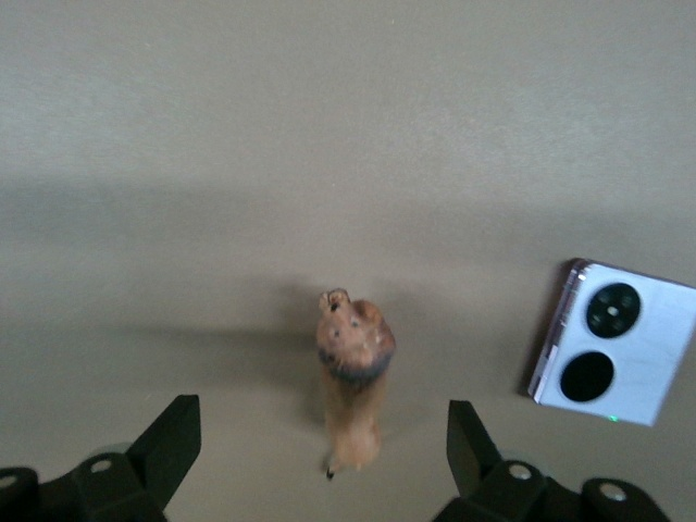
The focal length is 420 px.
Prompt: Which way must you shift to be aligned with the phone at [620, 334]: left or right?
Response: Right.

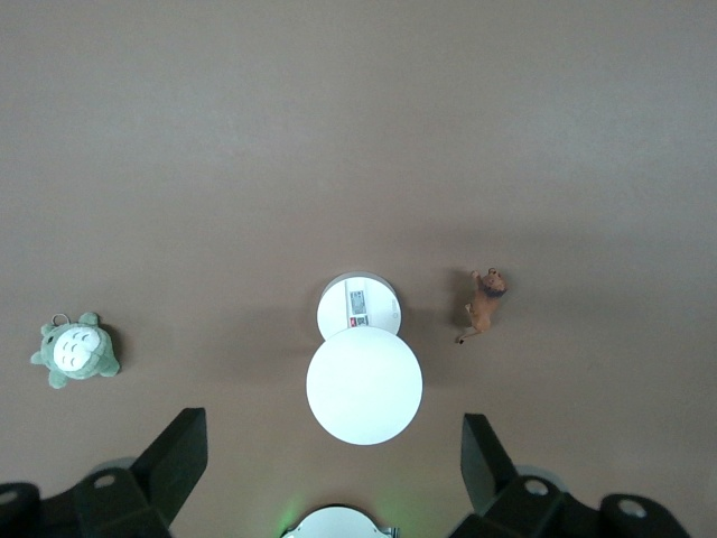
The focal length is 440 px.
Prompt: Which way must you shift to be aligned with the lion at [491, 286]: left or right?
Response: Right.

